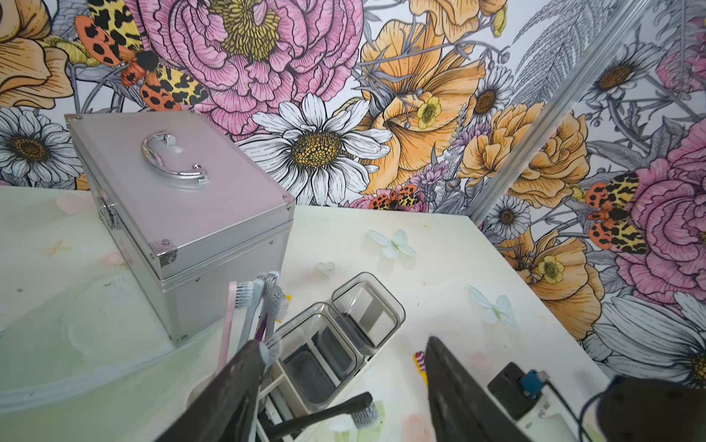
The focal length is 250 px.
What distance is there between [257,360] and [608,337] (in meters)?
0.777

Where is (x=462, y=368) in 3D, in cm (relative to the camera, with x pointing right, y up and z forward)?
(3.8, -4.6, 8.0)

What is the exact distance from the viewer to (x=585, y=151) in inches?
22.75

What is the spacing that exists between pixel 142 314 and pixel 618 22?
0.996 m

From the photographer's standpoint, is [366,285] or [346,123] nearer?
[366,285]

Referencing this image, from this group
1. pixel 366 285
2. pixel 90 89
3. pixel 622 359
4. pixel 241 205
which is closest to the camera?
pixel 241 205

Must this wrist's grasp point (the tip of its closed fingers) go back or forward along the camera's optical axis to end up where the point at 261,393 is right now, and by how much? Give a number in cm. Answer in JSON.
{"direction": "forward", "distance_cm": 10.6}

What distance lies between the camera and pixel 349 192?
24.49 inches

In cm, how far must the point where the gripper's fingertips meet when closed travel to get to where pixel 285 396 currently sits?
16.3

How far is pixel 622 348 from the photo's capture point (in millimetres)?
516

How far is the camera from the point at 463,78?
1.689 feet

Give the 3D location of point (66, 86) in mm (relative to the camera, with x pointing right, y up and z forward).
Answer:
(-390, 166, 346)

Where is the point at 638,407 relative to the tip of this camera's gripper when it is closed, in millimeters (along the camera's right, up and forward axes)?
(186, -64, 62)

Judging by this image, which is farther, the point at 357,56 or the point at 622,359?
the point at 622,359

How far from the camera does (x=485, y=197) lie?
776 millimetres

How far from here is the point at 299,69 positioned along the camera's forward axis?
41.7cm

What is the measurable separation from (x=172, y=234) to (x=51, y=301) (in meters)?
0.222

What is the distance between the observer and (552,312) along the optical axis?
2.063 feet

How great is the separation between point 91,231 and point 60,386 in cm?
21.1

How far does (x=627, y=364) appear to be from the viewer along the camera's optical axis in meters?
0.508

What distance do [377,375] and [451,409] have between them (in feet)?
1.039

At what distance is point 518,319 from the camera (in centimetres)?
52.4

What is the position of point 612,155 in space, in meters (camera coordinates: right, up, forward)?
(0.579, 0.117, 0.535)

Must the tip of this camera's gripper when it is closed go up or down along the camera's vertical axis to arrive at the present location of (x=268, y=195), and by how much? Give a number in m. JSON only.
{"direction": "up", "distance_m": 0.072}

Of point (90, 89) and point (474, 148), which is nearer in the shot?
point (90, 89)

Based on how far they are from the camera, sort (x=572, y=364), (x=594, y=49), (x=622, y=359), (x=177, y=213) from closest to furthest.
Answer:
(x=177, y=213) → (x=572, y=364) → (x=622, y=359) → (x=594, y=49)

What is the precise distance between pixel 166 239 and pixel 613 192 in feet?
2.635
